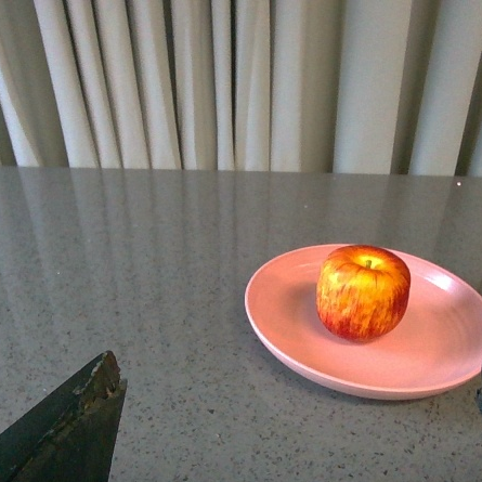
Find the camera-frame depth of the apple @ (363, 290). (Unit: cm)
29.8 centimeters
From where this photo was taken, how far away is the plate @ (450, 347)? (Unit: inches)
13.0 inches
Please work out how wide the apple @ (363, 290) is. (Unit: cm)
6.6 centimeters
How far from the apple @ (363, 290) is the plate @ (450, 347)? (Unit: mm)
93 millimeters
